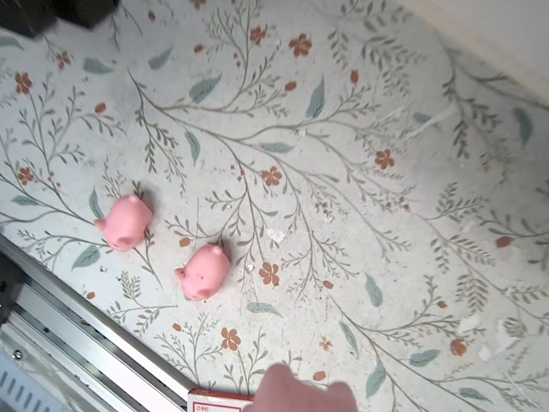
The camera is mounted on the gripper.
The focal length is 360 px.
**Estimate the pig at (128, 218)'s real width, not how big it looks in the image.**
4.2 centimeters

